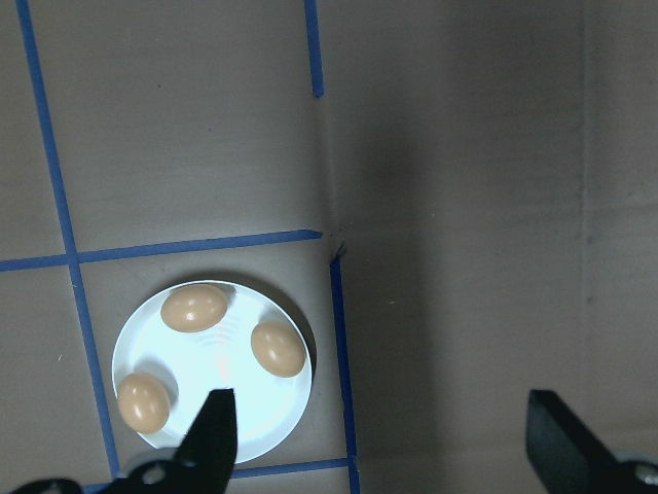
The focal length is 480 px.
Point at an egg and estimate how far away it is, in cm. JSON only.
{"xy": [197, 306], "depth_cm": 40.6}
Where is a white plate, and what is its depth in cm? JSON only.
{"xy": [192, 364], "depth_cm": 44.9}
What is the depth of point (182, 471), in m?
0.10
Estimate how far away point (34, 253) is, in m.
0.43
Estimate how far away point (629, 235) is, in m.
0.44
